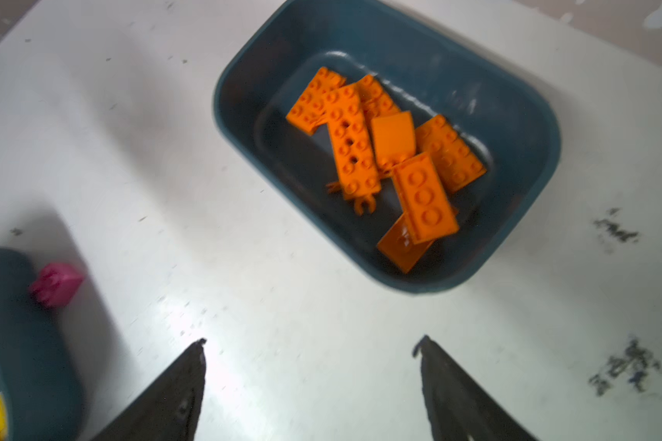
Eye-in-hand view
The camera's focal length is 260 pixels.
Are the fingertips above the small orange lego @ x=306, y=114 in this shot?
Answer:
No.
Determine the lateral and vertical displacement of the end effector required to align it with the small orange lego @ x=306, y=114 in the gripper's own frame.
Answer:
Move the gripper 5 mm to the left and 47 mm up.
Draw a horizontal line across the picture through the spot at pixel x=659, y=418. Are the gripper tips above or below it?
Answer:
The gripper tips appear above the spot at pixel x=659, y=418 in the picture.
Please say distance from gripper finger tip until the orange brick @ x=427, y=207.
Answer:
154 mm, roughly.
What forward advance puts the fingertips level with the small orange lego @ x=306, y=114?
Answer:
208 mm.
